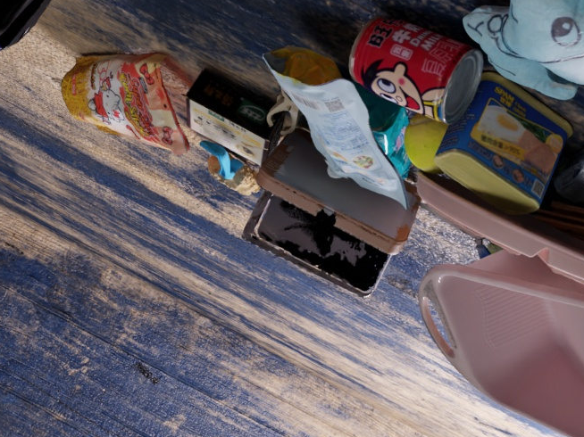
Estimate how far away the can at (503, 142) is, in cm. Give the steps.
Edge pixels: (447, 126), (547, 188)
Physical size ≈ 10.2 cm
Size in the image = √((547 - 447)² + (188 - 126)²) = 118 px
Focal length ≈ 820 px
Depth = focal length × physical size / size in the image = 820 × 10.2 / 118 = 70.9 cm
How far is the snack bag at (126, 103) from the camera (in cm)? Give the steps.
Edge pixels: (65, 74), (186, 113)
Physical size ≈ 16.3 cm
Size in the image = √((186 - 65)² + (113 - 74)²) = 127 px
Depth = focal length × physical size / size in the image = 820 × 16.3 / 127 = 105.2 cm
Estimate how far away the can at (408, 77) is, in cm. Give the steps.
Edge pixels: (353, 44), (475, 92)
Physical size ≈ 10.8 cm
Size in the image = √((475 - 353)² + (92 - 44)²) = 131 px
Depth = focal length × physical size / size in the image = 820 × 10.8 / 131 = 67.6 cm
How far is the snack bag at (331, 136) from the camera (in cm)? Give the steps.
Edge pixels: (266, 54), (409, 207)
Physical size ≈ 19.8 cm
Size in the image = √((409 - 266)² + (207 - 54)²) = 209 px
Depth = focal length × physical size / size in the image = 820 × 19.8 / 209 = 77.7 cm
